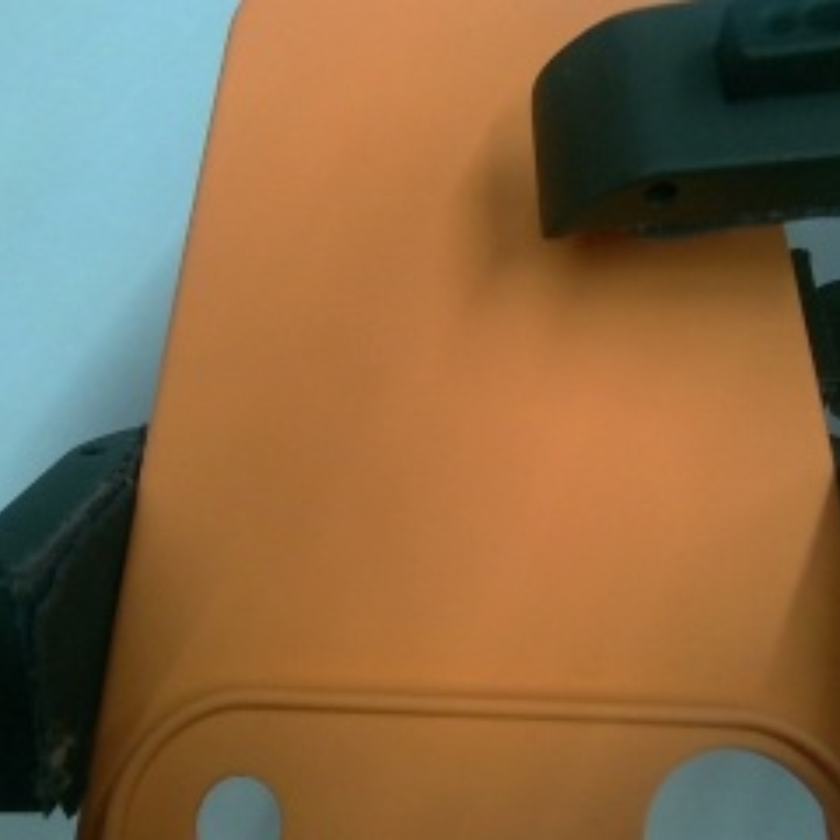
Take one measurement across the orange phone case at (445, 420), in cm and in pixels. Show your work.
Real span: about 6.7 cm
Edge pixels: (155, 420), (820, 420)
Span in the image = 820 - 155 = 665 px
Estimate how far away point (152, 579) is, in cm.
6.9
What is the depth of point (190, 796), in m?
0.061
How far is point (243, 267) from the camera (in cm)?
8.3
